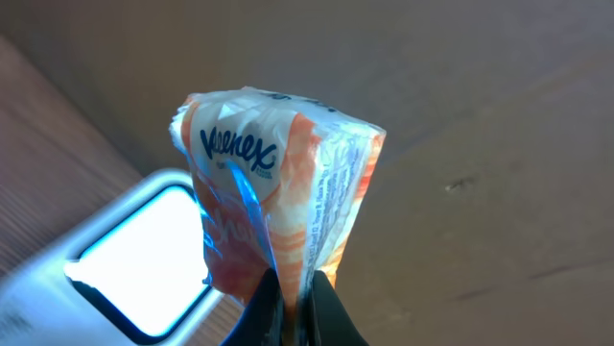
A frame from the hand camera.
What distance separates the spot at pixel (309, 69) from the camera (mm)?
210
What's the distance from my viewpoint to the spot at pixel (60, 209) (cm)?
22.8
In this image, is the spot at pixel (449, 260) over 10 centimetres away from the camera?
Yes
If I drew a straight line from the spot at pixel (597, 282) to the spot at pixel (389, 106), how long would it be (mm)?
195
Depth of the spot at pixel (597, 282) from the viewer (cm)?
22.0
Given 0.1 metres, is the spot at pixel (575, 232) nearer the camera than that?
No
